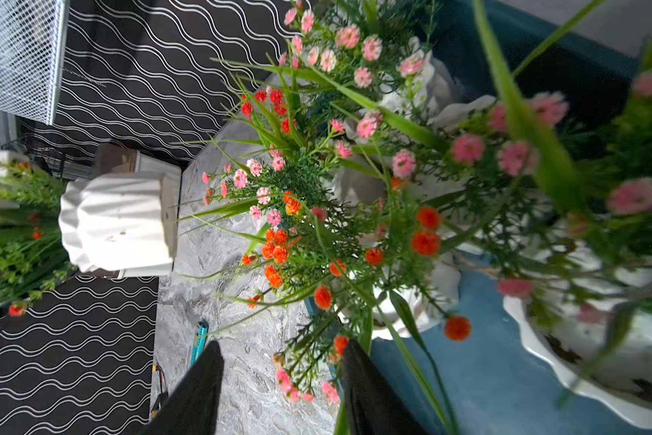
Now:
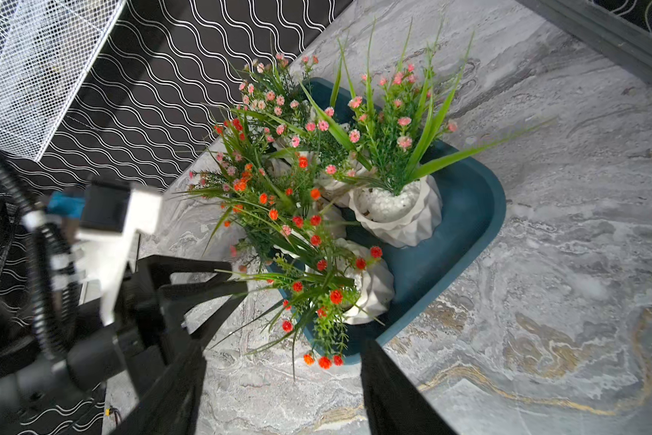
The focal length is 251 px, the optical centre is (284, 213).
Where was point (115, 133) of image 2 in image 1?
[139, 82]
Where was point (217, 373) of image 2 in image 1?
[249, 396]
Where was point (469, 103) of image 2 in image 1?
out of view
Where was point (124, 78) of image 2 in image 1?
[136, 4]
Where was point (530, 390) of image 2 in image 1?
out of view
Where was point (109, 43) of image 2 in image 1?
out of view
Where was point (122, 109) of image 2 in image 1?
[141, 50]
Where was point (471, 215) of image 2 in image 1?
out of view
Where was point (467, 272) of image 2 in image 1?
out of view
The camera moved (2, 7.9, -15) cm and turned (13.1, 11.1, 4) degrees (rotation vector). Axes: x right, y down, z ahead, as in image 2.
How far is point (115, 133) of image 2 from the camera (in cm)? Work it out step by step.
Match in image 1: (139, 82)
Lens distortion: small, but non-square pixels can throw off triangulation
Estimated depth ~ 64.5 cm
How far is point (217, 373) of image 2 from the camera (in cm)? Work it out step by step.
Match in image 1: (249, 396)
Lens distortion: small, but non-square pixels can throw off triangulation
Estimated depth ~ 45.1 cm
